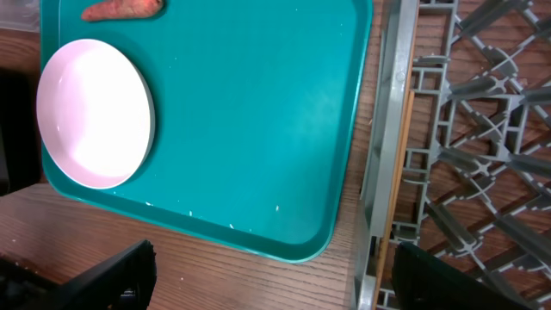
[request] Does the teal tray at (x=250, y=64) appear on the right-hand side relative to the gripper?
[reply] no
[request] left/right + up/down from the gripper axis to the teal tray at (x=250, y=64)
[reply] left: 1.0 inches and up: 1.3 inches
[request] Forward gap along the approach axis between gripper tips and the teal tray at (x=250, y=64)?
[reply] 9.5 inches
